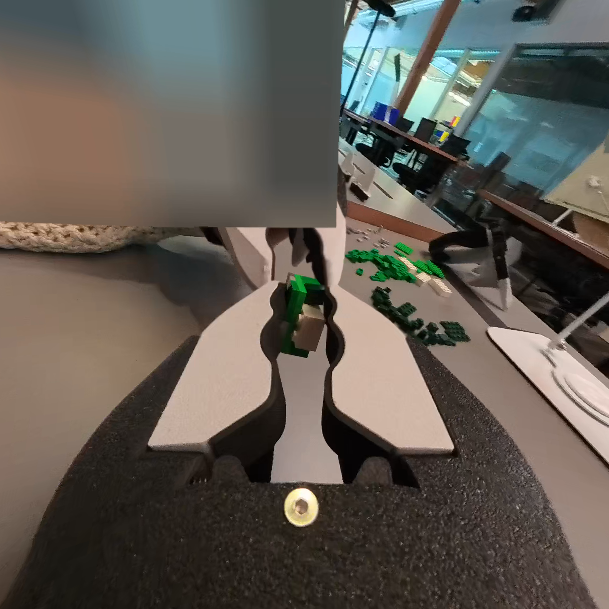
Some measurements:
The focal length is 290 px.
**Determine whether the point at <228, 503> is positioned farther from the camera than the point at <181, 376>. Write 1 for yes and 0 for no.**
0

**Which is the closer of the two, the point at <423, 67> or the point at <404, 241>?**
the point at <404, 241>

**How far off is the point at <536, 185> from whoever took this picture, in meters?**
3.92 m

